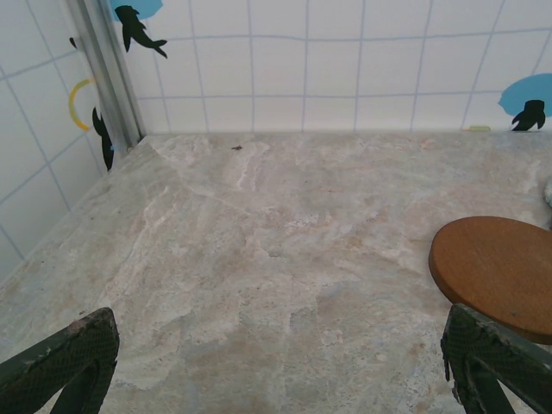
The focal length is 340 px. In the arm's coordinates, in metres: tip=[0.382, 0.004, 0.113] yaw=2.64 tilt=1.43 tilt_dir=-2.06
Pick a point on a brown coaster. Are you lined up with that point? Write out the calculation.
Brown coaster: pixel (500, 272)
Spot straight below the gripper: below the image
Offset right in the image ≈ 0.148 m
Offset up in the image ≈ 0.104 m
Image right, in the arm's axes = (cos(yaw), sin(yaw)) = (cos(2.64), sin(2.64)) = (-0.877, 0.481)
Image up, in the arm's axes = (-sin(yaw), cos(yaw)) = (-0.481, -0.877)
Move = offset right * image right + offset up * image up = 0.148 * (-0.877, 0.481) + 0.104 * (-0.481, -0.877) = (-0.180, -0.020) m
Goal = tip + move = (0.382, 0.004) + (-0.180, -0.020) = (0.202, -0.016) m
Length of the move = sqrt((-0.180)^2 + (-0.020)^2) = 0.181 m
Lined up (within 0.02 m)? 0.181 >= 0.02, so no
